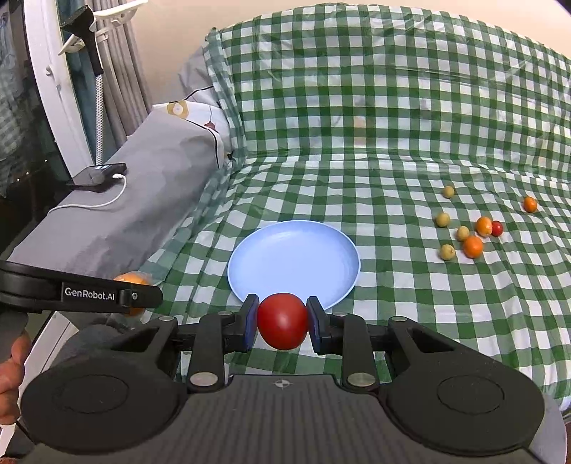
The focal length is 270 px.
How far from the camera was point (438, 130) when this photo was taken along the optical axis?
0.586m

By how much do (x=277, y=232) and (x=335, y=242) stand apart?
0.336ft

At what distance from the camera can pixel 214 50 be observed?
23.71 inches

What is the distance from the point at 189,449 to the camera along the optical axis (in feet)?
0.113

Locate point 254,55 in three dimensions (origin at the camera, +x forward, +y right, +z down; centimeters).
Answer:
(60.0, -7.7, -49.8)

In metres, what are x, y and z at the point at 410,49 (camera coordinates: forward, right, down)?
(0.495, 0.324, -0.482)

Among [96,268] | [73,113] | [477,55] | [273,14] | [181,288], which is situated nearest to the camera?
[96,268]

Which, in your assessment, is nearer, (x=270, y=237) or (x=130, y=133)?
(x=270, y=237)

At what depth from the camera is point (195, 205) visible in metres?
0.569

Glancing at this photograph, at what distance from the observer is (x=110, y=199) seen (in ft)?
1.215

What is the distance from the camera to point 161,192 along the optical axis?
1.527ft

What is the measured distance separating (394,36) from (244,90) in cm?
43.0

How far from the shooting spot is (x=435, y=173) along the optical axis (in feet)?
1.823

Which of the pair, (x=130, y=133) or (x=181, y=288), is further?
(x=130, y=133)

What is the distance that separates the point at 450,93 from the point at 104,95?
105.6cm

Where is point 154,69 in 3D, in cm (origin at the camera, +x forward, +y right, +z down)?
(84.8, -53.3, -70.2)

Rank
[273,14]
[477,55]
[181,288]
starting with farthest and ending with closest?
[273,14], [477,55], [181,288]

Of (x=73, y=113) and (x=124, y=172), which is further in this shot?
(x=73, y=113)

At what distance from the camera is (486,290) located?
31.9 centimetres

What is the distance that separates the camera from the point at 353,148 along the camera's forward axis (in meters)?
0.679

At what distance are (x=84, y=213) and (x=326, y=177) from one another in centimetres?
50.5

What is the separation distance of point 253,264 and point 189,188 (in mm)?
251

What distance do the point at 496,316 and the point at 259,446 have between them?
401 mm
